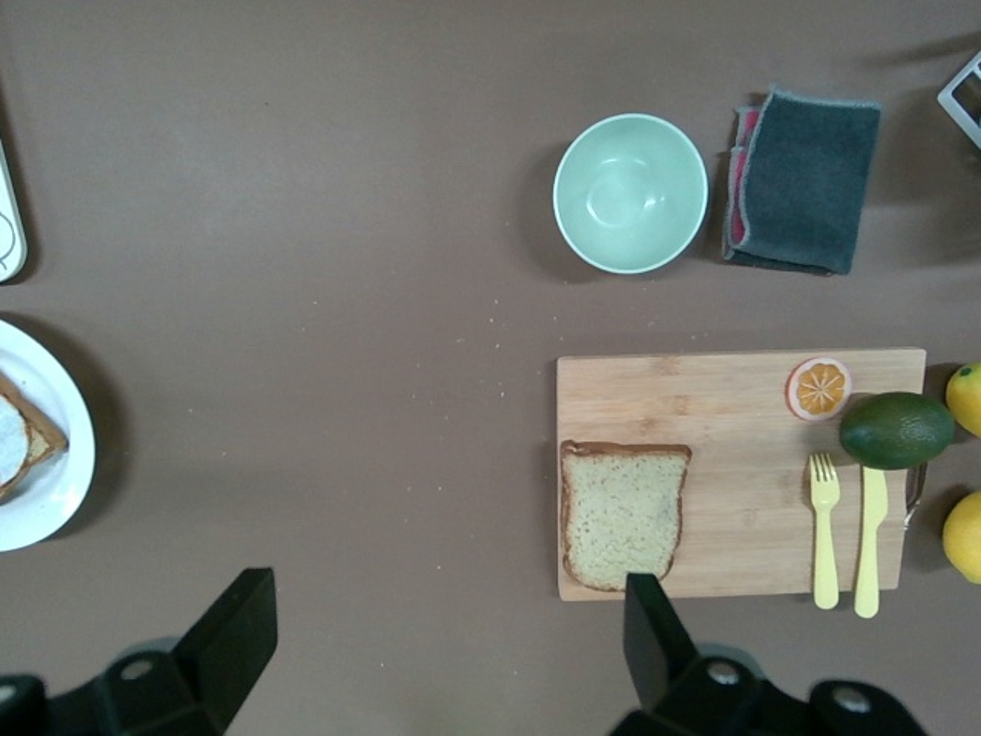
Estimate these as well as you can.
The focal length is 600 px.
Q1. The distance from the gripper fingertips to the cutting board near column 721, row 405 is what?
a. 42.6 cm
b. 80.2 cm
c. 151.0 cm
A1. a.

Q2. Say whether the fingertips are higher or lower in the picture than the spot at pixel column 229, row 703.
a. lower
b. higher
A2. b.

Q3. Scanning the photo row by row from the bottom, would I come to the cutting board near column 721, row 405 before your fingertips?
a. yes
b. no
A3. b.

